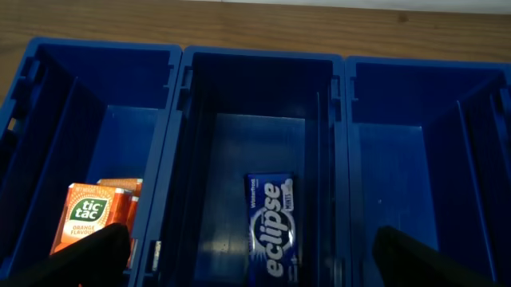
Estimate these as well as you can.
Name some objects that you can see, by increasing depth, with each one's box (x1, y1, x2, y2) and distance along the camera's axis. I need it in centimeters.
1. orange tic tac box: [50, 183, 132, 254]; 16.3 cm
2. blue eclipse mints pack: [246, 173, 299, 287]; 17.4 cm
3. blue plastic bin: [0, 38, 181, 277]; 19.3 cm
4. blue plastic bin: [346, 57, 511, 286]; 21.0 cm
5. blue plastic bin: [137, 47, 350, 286]; 22.8 cm

